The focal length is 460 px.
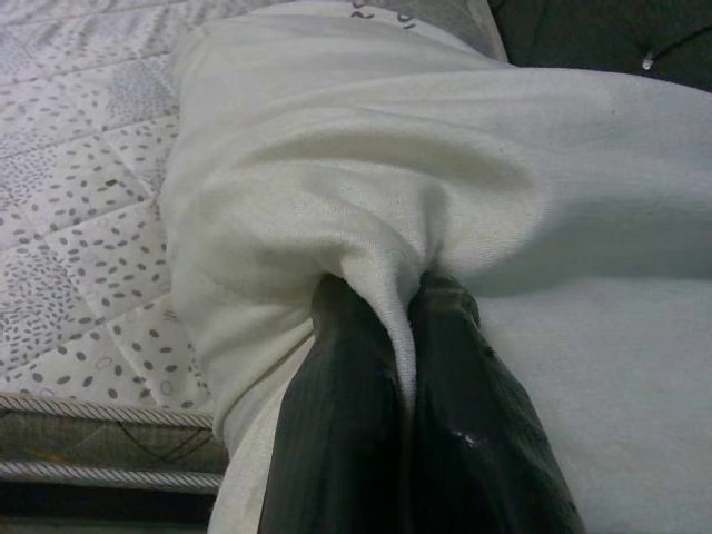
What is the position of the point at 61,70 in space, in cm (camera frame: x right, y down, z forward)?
(-32.9, -21.8, 49.7)

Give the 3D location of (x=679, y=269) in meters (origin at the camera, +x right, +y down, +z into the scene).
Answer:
(0.079, 0.001, 0.108)

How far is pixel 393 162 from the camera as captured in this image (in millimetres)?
100

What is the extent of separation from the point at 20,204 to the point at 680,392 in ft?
1.606

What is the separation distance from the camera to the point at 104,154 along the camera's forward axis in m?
0.452

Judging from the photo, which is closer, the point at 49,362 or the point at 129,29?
the point at 49,362

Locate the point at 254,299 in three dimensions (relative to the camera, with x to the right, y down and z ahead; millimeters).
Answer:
(-25, 8, 109)

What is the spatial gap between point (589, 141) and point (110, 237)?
41.0 centimetres

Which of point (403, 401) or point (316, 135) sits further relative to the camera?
point (316, 135)

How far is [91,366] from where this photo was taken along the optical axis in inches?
13.68

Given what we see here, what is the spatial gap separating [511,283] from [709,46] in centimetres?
43.9

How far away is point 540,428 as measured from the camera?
0.063 m

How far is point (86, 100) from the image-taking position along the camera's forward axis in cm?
48.2

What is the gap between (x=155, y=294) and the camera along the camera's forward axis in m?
0.389

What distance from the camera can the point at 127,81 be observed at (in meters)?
0.513

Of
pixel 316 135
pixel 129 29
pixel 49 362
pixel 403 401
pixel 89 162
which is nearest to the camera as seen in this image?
pixel 403 401

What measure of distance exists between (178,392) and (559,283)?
1.072 feet

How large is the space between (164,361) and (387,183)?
0.326 m

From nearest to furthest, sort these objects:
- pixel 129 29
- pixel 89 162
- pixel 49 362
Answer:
pixel 49 362 → pixel 89 162 → pixel 129 29

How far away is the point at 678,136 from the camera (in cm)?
10.9

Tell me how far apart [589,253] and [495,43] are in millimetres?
785

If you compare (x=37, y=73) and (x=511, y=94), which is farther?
(x=37, y=73)

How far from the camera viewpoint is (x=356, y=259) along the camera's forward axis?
7.5cm
